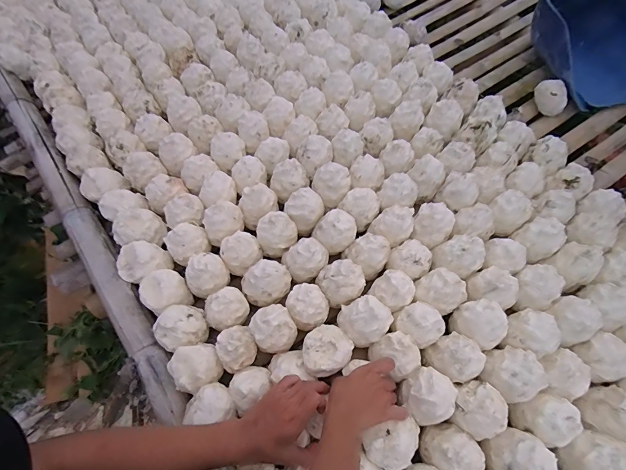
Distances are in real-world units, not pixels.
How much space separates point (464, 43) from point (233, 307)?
1.024 metres

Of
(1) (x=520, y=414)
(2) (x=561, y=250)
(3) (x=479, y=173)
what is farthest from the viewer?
(3) (x=479, y=173)

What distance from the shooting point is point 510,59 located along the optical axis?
983 millimetres

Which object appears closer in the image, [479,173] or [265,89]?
[479,173]

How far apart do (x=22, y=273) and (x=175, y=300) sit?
138.7 centimetres

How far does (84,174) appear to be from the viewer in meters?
0.782

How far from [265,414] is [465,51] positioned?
110.0cm

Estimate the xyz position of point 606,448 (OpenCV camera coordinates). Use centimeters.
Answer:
(45.4, 33.0, 52.4)

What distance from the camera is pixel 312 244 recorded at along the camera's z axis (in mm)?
687

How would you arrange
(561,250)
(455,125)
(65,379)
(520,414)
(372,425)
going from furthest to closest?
(65,379), (455,125), (561,250), (520,414), (372,425)

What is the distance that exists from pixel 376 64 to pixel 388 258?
557 millimetres

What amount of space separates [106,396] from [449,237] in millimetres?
1409

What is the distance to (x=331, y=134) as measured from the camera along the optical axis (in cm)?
84.6

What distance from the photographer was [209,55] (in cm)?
93.6

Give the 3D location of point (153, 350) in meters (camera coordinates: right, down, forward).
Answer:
(-0.298, 0.217, 0.626)

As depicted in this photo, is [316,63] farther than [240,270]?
Yes

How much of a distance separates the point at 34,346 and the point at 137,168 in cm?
115.9

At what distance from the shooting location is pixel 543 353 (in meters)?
0.594

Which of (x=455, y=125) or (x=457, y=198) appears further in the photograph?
(x=455, y=125)

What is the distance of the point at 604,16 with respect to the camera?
3.035ft

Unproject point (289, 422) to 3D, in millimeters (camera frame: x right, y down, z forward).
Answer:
(-35, 278, 499)

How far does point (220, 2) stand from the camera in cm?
102.3

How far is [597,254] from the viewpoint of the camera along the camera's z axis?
2.085 feet
